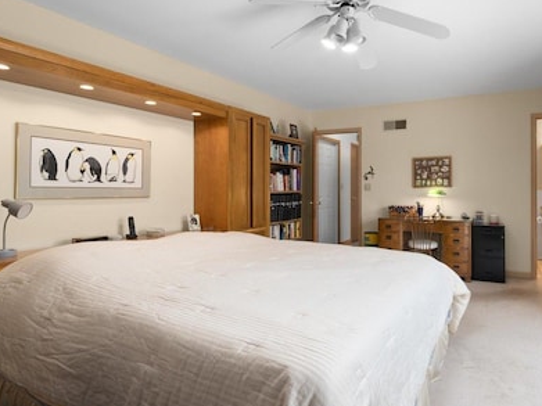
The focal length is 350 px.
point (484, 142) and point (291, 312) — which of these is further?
point (484, 142)

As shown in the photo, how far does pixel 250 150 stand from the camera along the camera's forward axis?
4.09m

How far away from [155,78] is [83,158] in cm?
97

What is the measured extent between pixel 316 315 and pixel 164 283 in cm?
84

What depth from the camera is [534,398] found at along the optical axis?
1795 mm

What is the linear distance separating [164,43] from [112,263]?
2.07 m

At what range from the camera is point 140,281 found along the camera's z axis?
187cm

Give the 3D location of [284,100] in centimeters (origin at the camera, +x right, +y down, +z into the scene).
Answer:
(24, -147, 505)

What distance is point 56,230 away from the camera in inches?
116

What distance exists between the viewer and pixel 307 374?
3.23ft

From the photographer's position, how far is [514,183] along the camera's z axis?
4.07 m

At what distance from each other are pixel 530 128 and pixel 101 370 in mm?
4886

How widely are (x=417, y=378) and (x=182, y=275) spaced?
1.26 metres

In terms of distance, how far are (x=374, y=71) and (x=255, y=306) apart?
3077mm

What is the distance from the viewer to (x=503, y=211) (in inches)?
164

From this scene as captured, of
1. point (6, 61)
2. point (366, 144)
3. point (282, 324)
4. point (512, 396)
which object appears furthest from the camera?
point (366, 144)

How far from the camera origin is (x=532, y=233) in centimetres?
399

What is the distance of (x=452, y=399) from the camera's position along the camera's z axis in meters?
1.89

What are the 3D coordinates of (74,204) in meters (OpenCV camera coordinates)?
(-1.46, 0.00, 3.05)

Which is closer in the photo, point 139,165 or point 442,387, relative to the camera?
point 442,387

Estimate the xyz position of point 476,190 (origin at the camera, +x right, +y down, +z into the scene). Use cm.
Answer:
(279, -17, 437)

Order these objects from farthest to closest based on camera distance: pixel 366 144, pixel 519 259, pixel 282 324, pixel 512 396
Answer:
pixel 366 144, pixel 519 259, pixel 512 396, pixel 282 324
